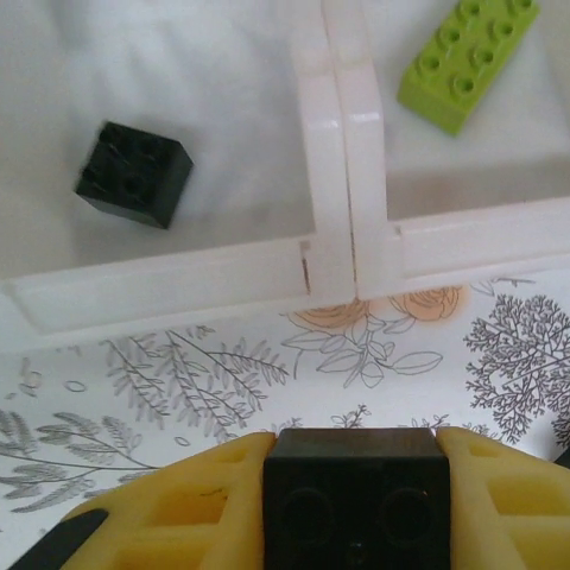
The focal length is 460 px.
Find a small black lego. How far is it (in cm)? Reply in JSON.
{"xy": [356, 500], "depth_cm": 7.7}
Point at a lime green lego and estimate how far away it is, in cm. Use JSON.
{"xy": [467, 61], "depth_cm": 18.9}
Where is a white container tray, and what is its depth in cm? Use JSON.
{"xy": [181, 271], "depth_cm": 14.6}
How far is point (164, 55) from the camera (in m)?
0.21
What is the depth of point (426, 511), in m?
0.08
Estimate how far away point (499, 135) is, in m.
0.20
